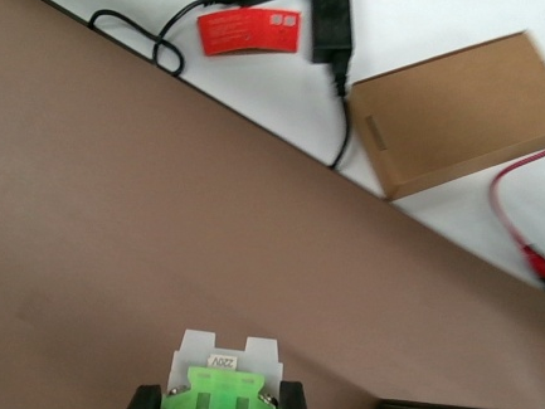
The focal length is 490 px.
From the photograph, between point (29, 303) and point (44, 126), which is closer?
point (29, 303)

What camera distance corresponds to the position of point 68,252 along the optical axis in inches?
18.67

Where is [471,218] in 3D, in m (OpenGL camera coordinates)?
(0.199, -0.014, -0.496)

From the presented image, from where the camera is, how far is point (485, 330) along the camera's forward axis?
1.479 ft

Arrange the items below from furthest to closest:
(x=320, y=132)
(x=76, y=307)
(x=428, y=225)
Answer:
1. (x=320, y=132)
2. (x=428, y=225)
3. (x=76, y=307)

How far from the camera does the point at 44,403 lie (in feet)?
1.394

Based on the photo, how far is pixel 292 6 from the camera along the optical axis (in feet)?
1.912

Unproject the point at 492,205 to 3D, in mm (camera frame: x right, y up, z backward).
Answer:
(222, -2, -501)

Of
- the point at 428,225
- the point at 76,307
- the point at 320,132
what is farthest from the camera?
the point at 320,132

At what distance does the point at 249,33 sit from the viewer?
553mm

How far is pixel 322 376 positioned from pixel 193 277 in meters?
0.152

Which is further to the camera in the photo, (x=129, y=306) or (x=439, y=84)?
(x=439, y=84)

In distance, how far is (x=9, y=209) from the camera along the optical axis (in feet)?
1.606

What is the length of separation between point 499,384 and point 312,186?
0.818 ft

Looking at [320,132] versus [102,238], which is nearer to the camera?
[102,238]

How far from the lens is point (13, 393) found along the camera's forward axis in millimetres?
428

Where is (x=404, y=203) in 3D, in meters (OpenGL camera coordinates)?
(0.134, 0.001, -0.502)

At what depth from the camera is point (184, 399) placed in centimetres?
14.6

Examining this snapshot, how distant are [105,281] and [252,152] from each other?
0.197m

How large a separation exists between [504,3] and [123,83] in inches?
17.60

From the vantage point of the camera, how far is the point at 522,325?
45.3 cm

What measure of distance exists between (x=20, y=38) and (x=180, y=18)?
18.9cm

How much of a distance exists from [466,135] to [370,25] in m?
0.183
